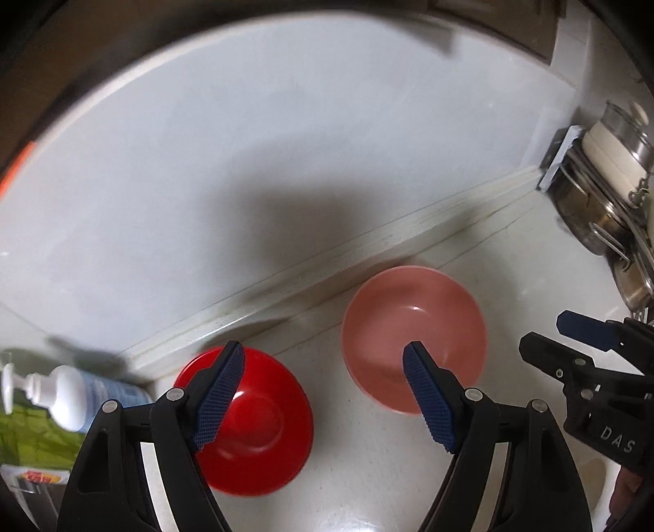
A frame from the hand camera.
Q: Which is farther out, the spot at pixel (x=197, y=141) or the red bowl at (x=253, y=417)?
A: The red bowl at (x=253, y=417).
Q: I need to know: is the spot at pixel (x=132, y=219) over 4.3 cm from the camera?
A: Yes.
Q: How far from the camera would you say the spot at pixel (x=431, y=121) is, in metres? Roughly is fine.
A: Around 0.14 m.
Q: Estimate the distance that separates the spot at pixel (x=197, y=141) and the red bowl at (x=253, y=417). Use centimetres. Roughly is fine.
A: Around 21 cm.
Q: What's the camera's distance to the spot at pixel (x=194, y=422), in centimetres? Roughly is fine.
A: Around 6 cm.
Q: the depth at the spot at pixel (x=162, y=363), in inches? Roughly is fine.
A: Around 8 in.
